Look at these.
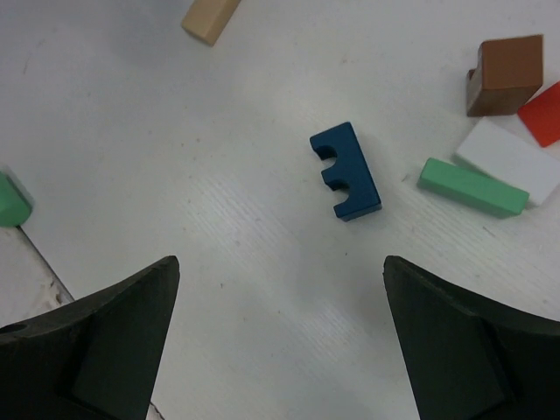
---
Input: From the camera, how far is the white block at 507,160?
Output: Approximately 21.0 cm.
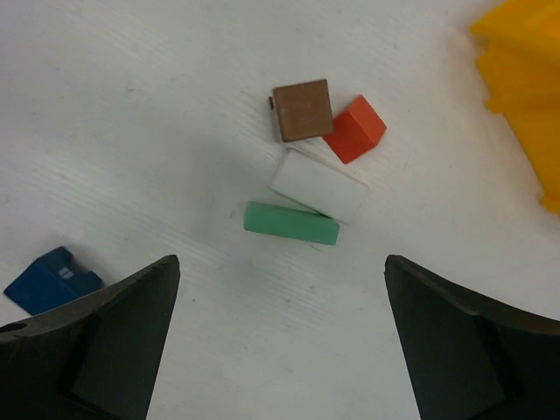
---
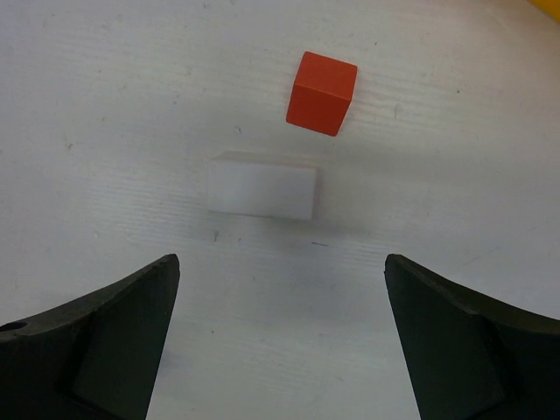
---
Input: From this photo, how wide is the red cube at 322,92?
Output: Around 2.9 cm, I'd say.
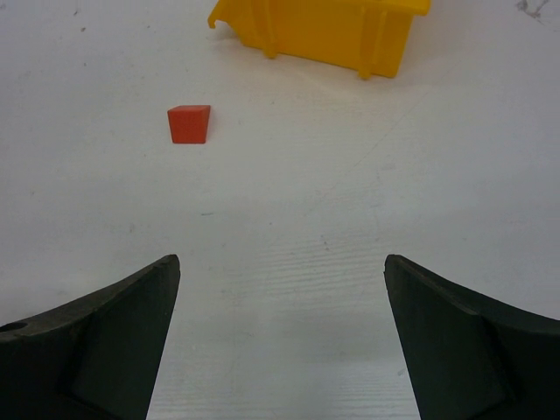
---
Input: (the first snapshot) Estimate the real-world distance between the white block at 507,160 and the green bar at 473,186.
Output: Roughly 3.2 cm in a straight line.
